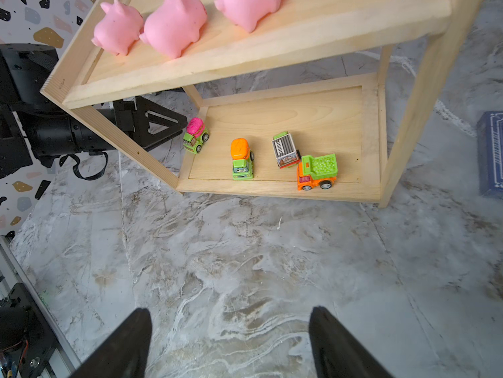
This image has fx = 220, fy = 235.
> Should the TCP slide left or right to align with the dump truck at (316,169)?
right
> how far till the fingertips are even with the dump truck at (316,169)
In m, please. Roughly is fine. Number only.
0.18
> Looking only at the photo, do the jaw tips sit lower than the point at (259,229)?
yes
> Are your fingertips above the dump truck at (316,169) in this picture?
no
